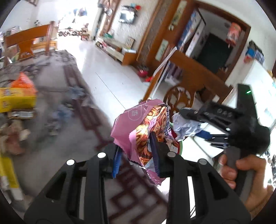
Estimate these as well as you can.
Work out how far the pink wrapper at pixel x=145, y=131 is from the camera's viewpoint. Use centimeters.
It's roughly 10.1 cm from the lens.

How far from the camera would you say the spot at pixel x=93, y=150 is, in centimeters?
Depth: 18.3 cm.

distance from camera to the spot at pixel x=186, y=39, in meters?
The camera is 1.895 m from the spot at pixel x=186, y=39.

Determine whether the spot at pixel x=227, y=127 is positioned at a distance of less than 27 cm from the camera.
yes

